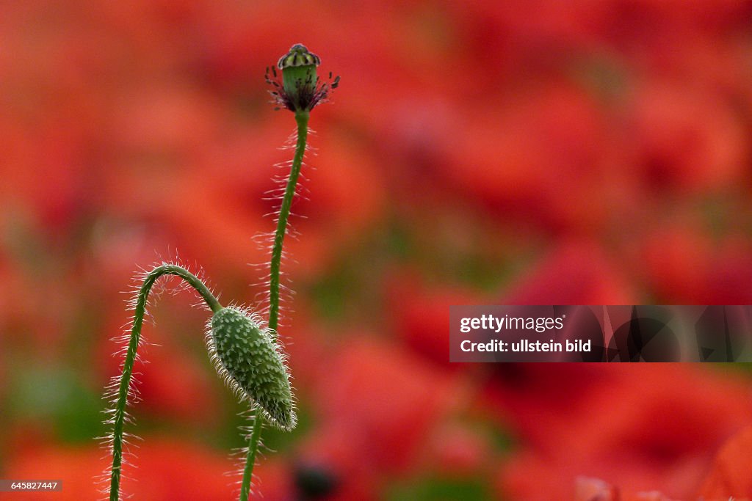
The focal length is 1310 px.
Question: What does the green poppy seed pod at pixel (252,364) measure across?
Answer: about 10mm

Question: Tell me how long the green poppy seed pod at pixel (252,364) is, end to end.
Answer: about 21mm

